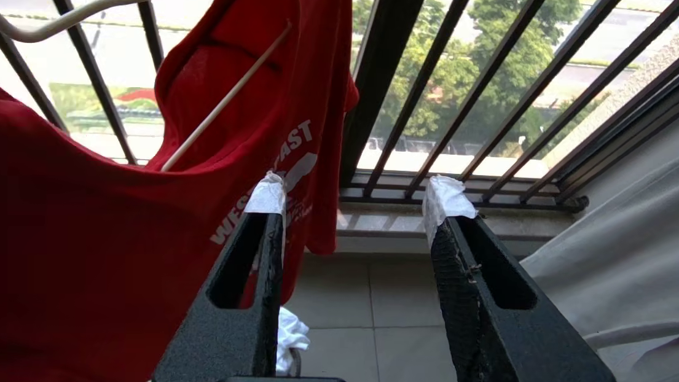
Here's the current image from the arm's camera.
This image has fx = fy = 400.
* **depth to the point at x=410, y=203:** 127 cm
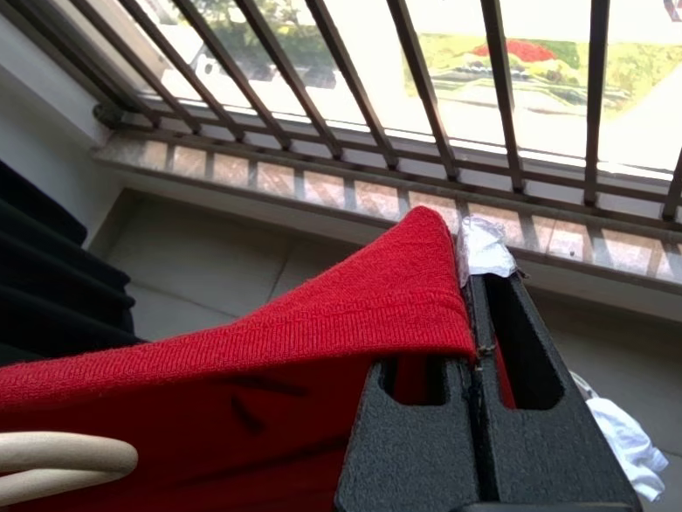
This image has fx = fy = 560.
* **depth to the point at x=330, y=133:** 120 cm
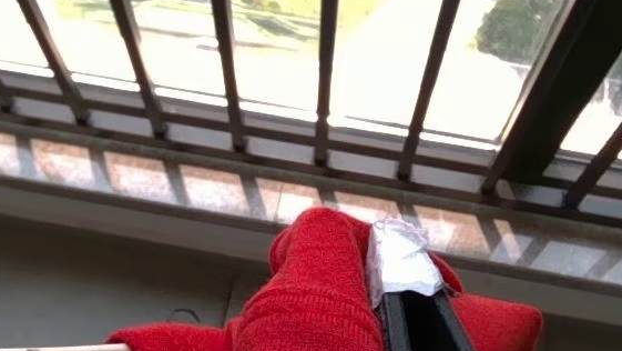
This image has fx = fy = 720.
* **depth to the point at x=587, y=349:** 129 cm
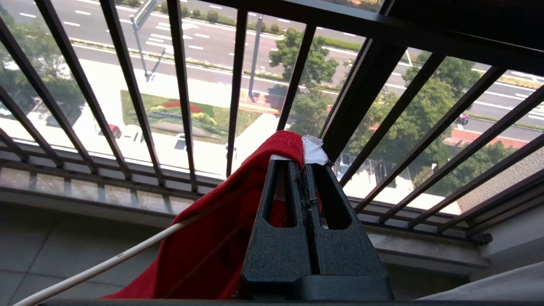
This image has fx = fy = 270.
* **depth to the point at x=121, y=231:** 128 cm
